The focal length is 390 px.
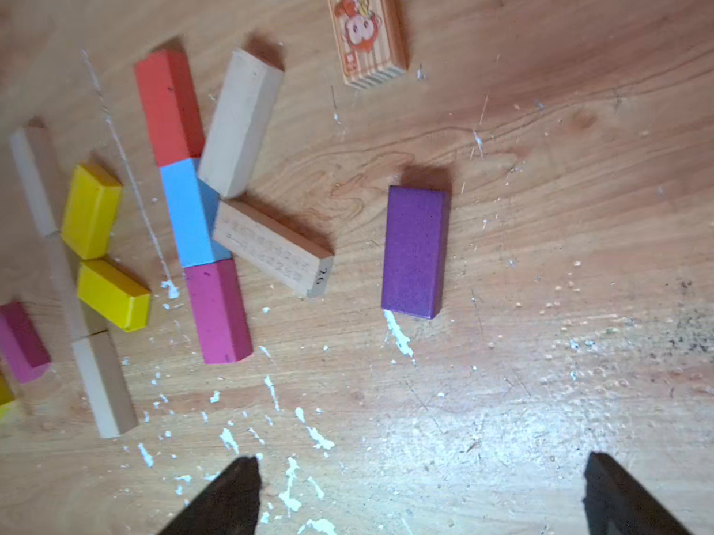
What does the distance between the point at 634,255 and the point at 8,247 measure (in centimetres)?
49.4

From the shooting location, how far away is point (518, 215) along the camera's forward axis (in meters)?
0.173

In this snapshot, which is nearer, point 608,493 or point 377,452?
point 608,493

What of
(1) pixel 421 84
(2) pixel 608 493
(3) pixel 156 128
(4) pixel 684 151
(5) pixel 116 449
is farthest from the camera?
(5) pixel 116 449

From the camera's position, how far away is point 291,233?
0.761 feet

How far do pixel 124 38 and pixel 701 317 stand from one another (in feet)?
1.205

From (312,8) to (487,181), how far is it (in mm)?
128

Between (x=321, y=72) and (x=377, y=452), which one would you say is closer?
(x=321, y=72)

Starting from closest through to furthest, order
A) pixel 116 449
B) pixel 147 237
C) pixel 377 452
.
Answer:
1. pixel 377 452
2. pixel 147 237
3. pixel 116 449

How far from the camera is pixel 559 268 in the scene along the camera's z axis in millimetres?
167

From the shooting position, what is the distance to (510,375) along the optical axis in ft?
0.615

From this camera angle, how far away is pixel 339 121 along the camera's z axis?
21.4cm

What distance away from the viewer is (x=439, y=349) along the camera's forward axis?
0.206 m

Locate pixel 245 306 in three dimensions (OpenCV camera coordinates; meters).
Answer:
(-0.070, 0.023, 0.271)

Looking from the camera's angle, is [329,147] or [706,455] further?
[329,147]

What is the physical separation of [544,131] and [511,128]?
0.015 m

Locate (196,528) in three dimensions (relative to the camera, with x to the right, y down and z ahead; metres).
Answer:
(-0.028, 0.045, 0.079)

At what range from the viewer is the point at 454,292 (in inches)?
7.71

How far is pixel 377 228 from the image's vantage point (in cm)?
21.3

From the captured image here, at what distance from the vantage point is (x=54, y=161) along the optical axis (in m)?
0.343

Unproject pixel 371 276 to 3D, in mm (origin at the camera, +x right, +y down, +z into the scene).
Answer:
(10, 4, 220)

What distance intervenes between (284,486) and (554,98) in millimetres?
277

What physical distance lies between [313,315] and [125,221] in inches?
6.62
